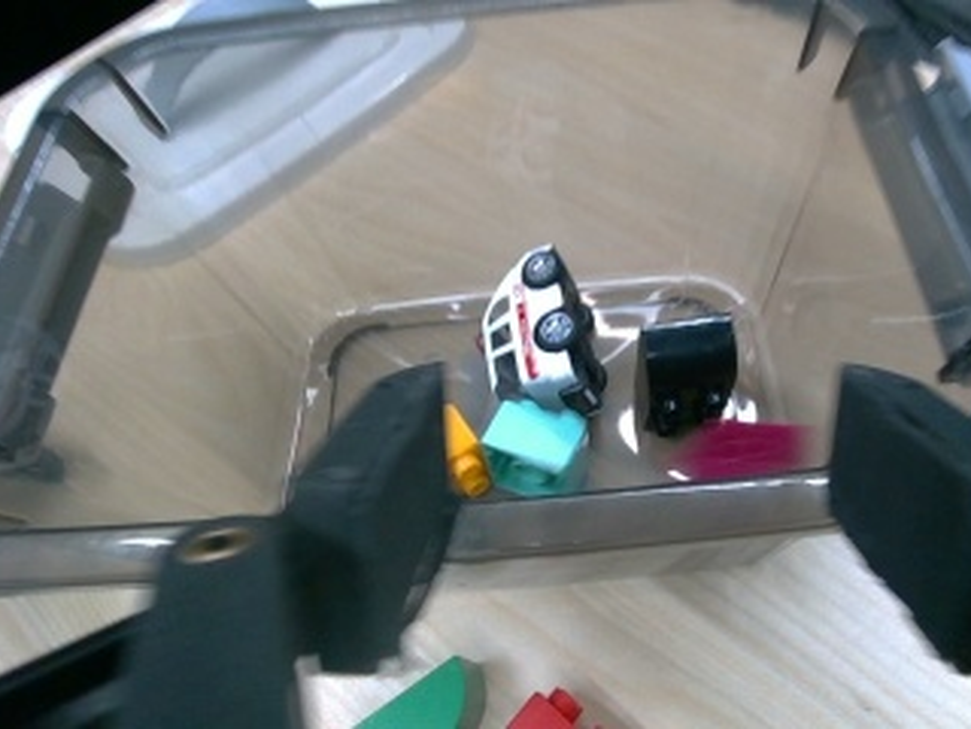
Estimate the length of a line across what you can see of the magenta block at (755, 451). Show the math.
True span ~ 4.4 cm
Edge pixels: (681, 451), (802, 451)
Apparent span = 802 - 681 = 121 px
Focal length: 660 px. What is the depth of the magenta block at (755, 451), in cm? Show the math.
Depth = focal length * true span / apparent span = 660 * 4.4 / 121 = 24.0 cm
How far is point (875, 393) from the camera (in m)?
0.09
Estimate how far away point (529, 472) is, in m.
0.24
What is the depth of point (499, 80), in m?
0.21
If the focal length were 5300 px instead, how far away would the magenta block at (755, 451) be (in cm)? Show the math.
Depth = focal length * true span / apparent span = 5300 * 4.4 / 121 = 192.7 cm
